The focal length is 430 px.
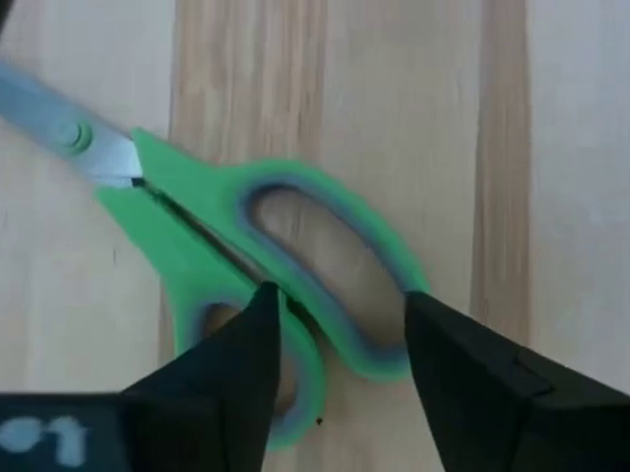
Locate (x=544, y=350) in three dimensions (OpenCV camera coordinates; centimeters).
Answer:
(6.3, 3.2, 11.8)

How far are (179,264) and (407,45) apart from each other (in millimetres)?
91

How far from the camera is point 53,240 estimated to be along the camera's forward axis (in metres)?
0.131

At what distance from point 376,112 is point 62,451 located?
110mm

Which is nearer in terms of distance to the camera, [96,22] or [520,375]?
[520,375]

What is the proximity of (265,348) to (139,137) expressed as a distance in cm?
7.9

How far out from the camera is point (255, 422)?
76 millimetres

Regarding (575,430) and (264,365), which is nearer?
(575,430)

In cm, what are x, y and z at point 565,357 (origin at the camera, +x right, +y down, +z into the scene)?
(6.9, 3.3, 11.7)

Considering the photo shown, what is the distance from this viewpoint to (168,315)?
0.127 metres

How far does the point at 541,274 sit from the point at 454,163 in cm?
3.9

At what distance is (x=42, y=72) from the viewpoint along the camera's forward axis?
5.19 inches

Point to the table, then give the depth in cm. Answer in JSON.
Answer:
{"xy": [595, 197], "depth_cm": 11.7}

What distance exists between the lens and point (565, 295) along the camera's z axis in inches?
4.61

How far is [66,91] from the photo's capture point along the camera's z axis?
131mm

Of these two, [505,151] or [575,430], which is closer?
[575,430]

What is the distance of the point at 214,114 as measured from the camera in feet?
0.415

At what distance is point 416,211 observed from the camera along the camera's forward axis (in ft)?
0.397
